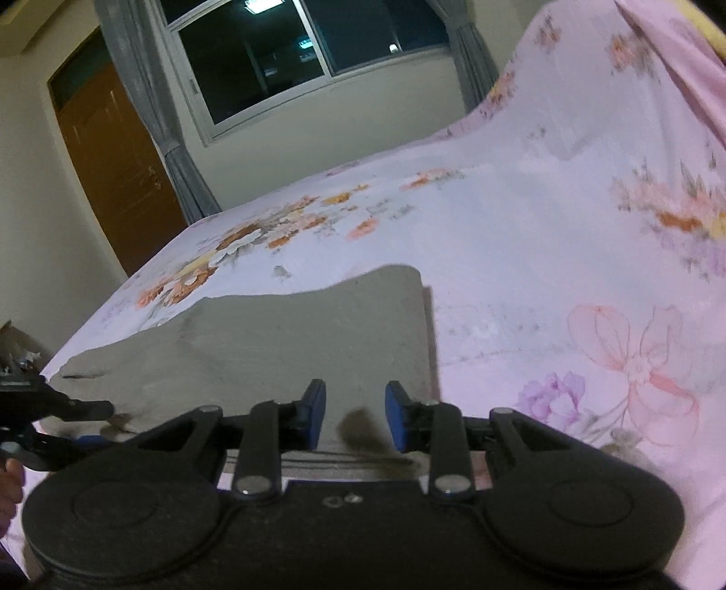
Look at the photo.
Input: is the spot at (237, 223) closer than 70 inches to the camera
(yes/no)
Output: yes
Input: is the floral bed at pixel (522, 253) closer than 6 inches to the camera
(yes/no)
Output: no
Input: is the grey pants at pixel (290, 336) closer than 26 inches to the camera
(yes/no)
Output: yes
Input: is the spot at (331, 124) closer than 30 inches to the camera
(yes/no)
Output: no
